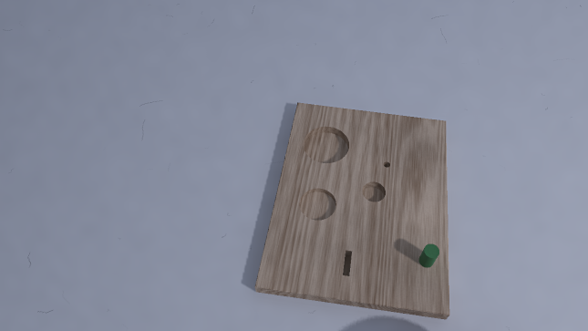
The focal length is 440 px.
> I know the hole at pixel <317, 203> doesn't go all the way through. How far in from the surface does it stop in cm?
0.5 centimeters
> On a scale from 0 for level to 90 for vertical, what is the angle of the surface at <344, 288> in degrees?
0 deg
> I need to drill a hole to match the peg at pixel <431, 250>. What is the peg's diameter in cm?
0.9 centimeters
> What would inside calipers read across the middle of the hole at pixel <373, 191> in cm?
1.6 centimeters
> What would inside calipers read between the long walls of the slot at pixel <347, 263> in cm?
0.4 centimeters
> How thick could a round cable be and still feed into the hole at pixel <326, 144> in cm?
3.3 centimeters
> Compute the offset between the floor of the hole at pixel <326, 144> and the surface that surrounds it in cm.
0.7 centimeters
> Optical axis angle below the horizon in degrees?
55 deg
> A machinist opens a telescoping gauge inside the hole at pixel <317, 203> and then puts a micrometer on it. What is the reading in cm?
2.4 centimeters
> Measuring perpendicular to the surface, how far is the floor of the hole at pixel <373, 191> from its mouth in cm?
0.7 centimeters
